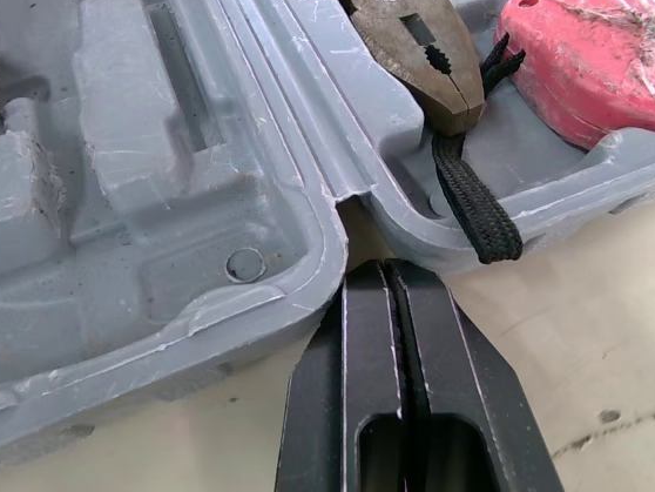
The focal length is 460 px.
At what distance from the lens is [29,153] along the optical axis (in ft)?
0.329

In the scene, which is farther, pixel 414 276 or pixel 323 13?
pixel 323 13

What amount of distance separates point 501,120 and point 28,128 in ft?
0.382

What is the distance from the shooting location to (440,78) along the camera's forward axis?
0.354 feet

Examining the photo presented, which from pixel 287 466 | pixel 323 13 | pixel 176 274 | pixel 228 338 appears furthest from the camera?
pixel 323 13

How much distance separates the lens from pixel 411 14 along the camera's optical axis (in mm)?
119

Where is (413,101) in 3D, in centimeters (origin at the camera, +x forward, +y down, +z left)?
(10.6, -3.4, -2.0)

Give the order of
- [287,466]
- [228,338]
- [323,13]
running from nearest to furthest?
[287,466]
[228,338]
[323,13]

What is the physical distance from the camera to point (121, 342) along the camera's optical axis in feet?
0.301

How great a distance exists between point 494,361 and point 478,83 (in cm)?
6.8

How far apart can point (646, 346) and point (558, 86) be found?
6.3 centimetres

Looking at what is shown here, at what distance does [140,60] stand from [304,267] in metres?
0.072

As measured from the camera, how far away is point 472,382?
0.203 feet

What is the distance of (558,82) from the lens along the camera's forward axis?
10.8cm

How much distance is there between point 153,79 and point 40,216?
4.1 centimetres

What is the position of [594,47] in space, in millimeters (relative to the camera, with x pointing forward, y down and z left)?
(107, -48, -64)

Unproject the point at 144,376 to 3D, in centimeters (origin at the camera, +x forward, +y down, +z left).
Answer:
(7.3, 2.1, 2.9)

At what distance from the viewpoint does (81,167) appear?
107 millimetres

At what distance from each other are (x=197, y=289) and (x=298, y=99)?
1.88 inches

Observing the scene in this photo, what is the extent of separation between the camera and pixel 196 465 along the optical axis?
87mm

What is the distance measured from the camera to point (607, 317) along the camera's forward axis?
96 mm

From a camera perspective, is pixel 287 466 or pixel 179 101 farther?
pixel 179 101

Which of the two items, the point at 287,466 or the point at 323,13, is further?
the point at 323,13
